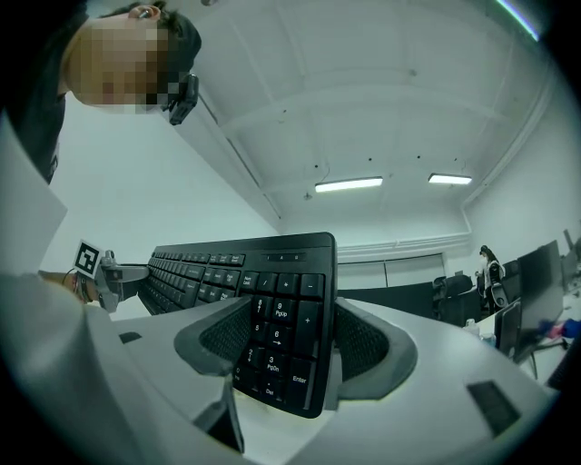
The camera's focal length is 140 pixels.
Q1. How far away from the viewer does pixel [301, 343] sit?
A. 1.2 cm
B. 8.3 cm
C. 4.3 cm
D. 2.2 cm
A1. B.

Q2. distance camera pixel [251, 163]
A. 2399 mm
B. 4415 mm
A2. A.

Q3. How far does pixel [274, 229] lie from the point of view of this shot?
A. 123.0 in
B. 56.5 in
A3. A.

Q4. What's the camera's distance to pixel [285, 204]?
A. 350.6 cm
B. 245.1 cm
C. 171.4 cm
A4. A.

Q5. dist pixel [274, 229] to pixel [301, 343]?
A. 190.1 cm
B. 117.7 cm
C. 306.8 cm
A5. C.

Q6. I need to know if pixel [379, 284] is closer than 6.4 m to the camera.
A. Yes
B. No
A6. A.

